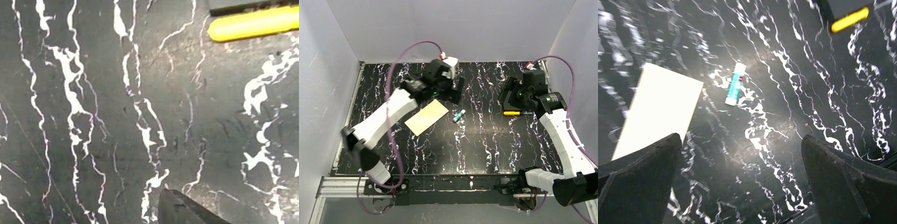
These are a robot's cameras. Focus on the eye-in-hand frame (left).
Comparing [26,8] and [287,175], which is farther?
[26,8]

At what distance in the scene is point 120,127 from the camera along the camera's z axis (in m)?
0.38

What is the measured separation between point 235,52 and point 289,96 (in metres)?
0.05

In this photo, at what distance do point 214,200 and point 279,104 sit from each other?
9.3 cm

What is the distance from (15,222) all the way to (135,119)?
160 millimetres

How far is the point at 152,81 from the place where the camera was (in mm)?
370

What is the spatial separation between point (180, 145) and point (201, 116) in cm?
2.9

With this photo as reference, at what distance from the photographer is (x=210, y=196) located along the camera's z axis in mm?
367

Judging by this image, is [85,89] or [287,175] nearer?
[287,175]

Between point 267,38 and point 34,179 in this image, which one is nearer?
point 267,38

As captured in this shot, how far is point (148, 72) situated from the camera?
370 millimetres

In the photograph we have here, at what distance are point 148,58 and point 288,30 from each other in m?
0.11

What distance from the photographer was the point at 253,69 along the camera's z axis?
1.169ft

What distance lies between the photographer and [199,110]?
0.36 metres

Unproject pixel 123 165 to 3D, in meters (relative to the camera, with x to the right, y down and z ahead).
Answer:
(-0.024, 0.048, 0.378)

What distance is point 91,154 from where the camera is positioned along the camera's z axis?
0.38 m

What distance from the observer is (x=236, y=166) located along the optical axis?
362mm

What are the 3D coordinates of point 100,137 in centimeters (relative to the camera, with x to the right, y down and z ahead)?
(-4.5, 2.3, 38.0)

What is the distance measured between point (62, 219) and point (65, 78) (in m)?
0.13

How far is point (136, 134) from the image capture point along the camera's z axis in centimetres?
37.4

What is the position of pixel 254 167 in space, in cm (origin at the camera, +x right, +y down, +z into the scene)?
(8.2, 4.6, 36.0)
